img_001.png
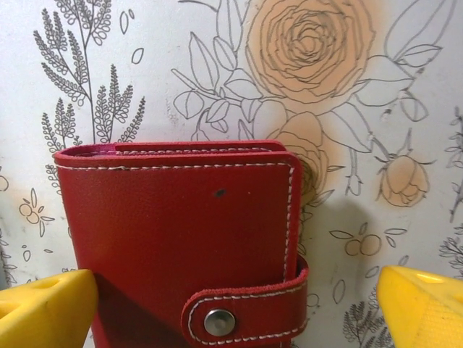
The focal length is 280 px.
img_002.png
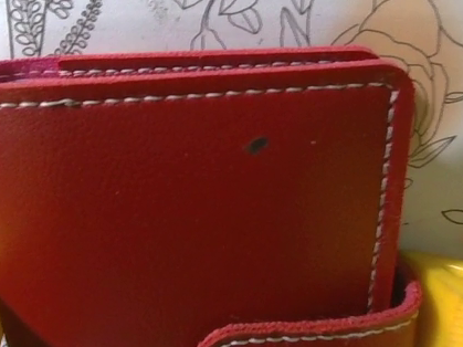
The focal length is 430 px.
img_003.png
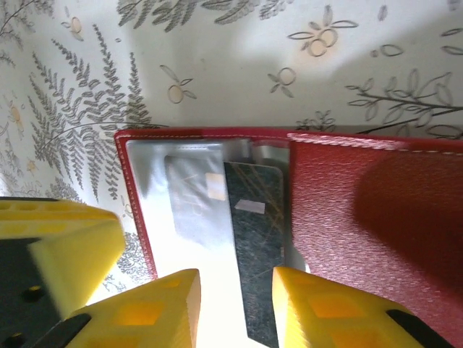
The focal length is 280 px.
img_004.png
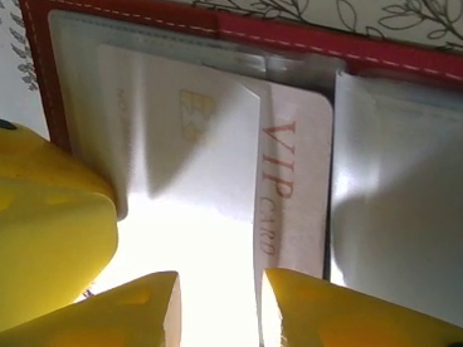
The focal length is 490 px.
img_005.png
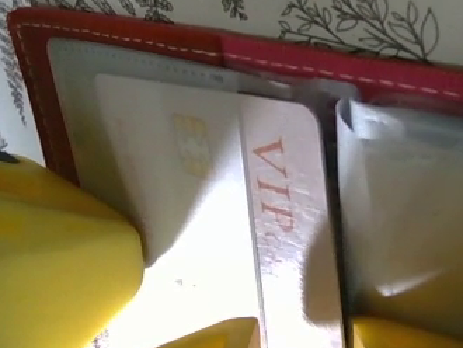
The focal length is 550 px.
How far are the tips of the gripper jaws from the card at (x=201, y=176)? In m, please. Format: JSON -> {"result_m": 0.034}
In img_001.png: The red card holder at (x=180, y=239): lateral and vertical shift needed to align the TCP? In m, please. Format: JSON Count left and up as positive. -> {"left_m": 0.017, "up_m": 0.018}
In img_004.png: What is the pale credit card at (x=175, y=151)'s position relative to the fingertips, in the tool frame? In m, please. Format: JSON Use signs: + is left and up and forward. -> {"left_m": 0.010, "up_m": 0.019, "forward_m": 0.021}
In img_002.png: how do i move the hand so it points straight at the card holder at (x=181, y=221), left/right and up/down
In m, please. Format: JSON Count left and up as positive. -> {"left_m": 0.003, "up_m": 0.029}
